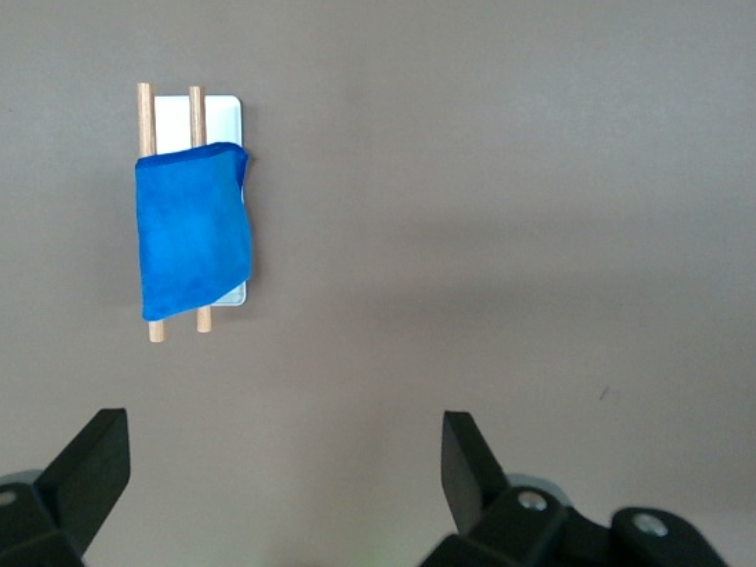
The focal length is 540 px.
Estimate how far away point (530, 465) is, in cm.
68.0
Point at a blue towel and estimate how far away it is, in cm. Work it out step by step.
Position in the image: (193, 228)
Endpoints: (191, 149), (196, 306)
Span in pixels = √((196 − 191)² + (306 − 149)²) = 157 px
Physical span ≈ 15.1 cm
Depth = focal length × physical span / span in pixels = 540 × 15.1 / 157 = 51.9 cm
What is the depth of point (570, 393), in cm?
66.7
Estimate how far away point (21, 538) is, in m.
0.096
